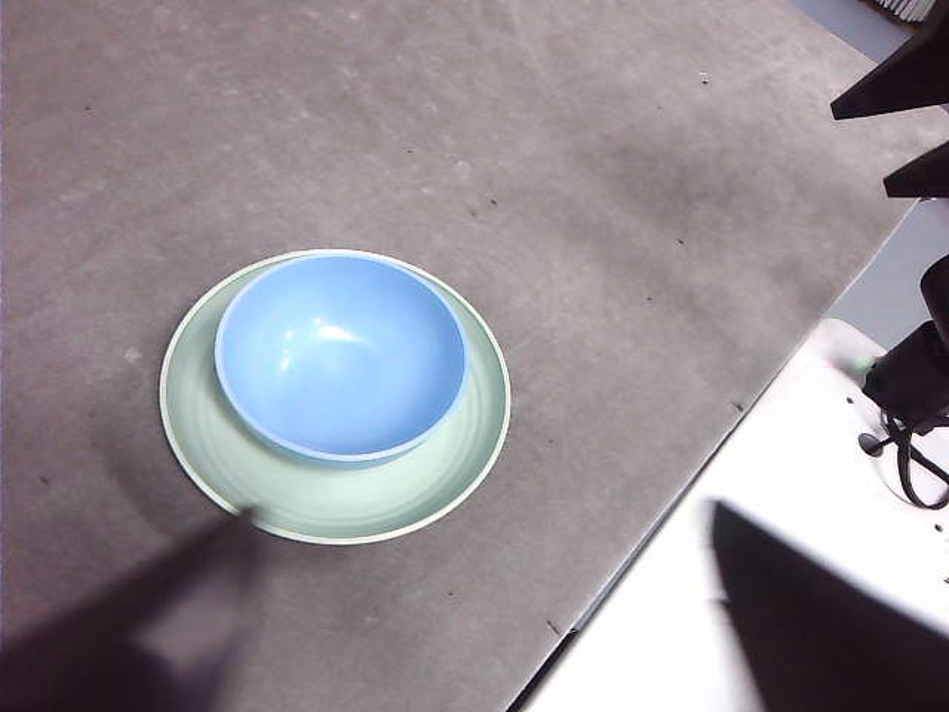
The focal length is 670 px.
Holding the blue bowl at x=341, y=355 in place, would the gripper need a rightward shift to come in line with it? (yes/no) Answer: no
The green plate at x=307, y=500 remains still. In the picture, must the blue bowl at x=341, y=355 travel down or up to get to it? Answer: down
What lateral direction should the gripper take to approach the green plate at x=307, y=500? Answer: left
